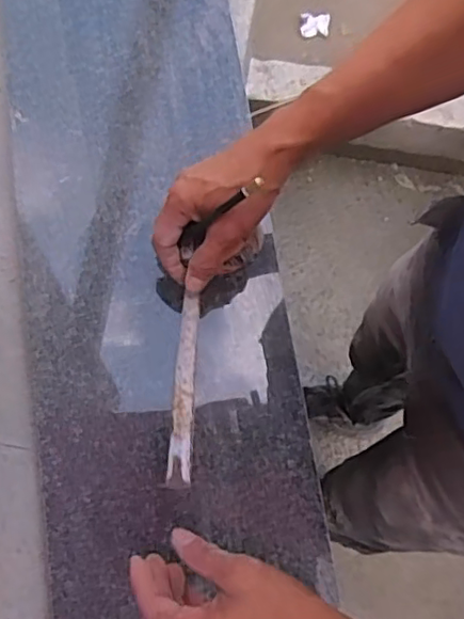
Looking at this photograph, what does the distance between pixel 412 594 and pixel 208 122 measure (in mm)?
1084

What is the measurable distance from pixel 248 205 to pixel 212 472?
0.254 m

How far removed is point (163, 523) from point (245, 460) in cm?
9.6

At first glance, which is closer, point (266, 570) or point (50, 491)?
point (266, 570)

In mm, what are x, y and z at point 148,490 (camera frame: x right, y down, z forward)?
(-81, 170, 576)

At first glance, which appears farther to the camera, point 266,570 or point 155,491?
point 155,491

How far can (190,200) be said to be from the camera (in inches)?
20.14

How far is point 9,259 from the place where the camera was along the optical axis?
63.9 cm

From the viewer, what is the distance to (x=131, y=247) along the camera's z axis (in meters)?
0.634

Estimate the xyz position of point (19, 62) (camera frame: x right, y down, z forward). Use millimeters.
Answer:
(-239, -275, 668)

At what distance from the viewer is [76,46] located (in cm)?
68.0

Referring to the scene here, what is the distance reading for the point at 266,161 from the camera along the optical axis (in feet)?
1.585

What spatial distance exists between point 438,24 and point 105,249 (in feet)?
1.176

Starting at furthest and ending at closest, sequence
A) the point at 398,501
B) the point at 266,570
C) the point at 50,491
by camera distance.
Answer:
the point at 398,501 > the point at 50,491 > the point at 266,570

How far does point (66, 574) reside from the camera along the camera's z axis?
54.9 centimetres

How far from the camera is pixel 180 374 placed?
533 millimetres

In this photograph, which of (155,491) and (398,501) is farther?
(398,501)

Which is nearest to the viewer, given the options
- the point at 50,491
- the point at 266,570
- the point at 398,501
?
the point at 266,570

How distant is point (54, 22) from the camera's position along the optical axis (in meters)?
0.686

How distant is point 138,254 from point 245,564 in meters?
0.325

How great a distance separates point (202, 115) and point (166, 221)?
0.202 meters

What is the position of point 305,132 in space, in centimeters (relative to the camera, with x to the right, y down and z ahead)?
(5.1, -13.0, 46.9)

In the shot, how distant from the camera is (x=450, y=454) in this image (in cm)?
59.1
